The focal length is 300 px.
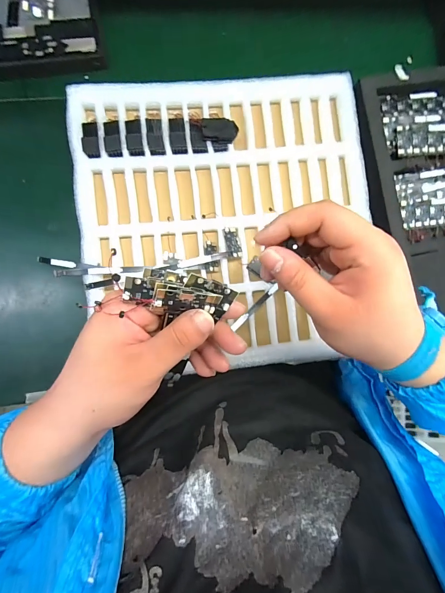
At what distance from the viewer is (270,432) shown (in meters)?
0.271

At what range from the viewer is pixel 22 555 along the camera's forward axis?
0.194 metres

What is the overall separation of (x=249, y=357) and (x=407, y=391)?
16.2 cm

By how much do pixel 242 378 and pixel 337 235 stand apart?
8.82 inches

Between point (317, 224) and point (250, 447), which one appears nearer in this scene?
point (317, 224)

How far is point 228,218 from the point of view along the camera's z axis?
363 millimetres

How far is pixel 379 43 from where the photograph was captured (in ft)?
1.491

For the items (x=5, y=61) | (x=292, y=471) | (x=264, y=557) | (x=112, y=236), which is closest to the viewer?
(x=264, y=557)

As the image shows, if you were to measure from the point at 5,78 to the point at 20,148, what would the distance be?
90 mm

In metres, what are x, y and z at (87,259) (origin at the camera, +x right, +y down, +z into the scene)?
(-0.153, -0.043, 0.343)

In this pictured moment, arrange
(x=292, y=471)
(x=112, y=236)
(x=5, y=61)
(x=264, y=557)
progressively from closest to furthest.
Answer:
1. (x=264, y=557)
2. (x=292, y=471)
3. (x=112, y=236)
4. (x=5, y=61)

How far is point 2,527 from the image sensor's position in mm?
217

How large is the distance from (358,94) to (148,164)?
30.0cm

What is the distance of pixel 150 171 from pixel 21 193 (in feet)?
0.608

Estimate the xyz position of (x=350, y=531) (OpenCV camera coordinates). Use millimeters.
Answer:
(79, 145, 186)

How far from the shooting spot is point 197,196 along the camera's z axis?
363 millimetres

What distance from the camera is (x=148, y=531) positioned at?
0.194m

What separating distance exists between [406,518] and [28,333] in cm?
43.5

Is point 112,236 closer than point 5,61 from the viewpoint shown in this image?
Yes

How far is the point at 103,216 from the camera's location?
14.16 inches

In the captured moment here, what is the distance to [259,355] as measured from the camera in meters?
0.352

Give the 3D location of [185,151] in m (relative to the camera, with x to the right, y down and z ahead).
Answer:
(-0.044, -0.173, 0.360)

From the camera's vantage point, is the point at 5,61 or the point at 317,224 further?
the point at 5,61
